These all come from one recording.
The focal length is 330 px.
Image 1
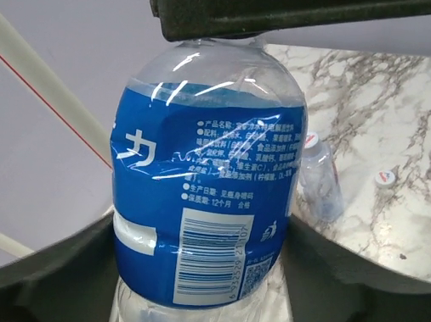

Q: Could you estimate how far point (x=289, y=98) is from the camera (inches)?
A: From the look of it, point (x=289, y=98) is 4 inches from the camera.
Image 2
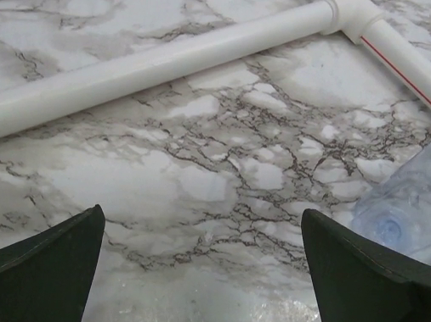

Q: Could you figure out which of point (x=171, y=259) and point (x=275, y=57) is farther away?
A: Checking point (x=171, y=259) against point (x=275, y=57), the farther from the camera turns out to be point (x=275, y=57).
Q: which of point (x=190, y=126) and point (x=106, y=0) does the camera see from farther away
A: Comparing how far point (x=190, y=126) and point (x=106, y=0) are from the camera, the farther is point (x=106, y=0).
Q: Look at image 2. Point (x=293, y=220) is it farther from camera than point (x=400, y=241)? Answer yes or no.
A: Yes.
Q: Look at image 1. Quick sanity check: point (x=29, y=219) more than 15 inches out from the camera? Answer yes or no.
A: Yes.
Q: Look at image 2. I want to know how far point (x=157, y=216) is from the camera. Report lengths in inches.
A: The distance from the camera to point (x=157, y=216) comes out to 8 inches.
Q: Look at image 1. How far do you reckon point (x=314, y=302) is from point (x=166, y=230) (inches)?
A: The real-world distance between point (x=314, y=302) and point (x=166, y=230) is approximately 2 inches.
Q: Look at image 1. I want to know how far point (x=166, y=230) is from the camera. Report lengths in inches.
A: Along the camera's viewing axis, point (x=166, y=230) is 4 inches out.
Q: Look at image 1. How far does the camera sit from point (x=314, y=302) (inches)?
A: Point (x=314, y=302) appears at a camera distance of 3 inches.
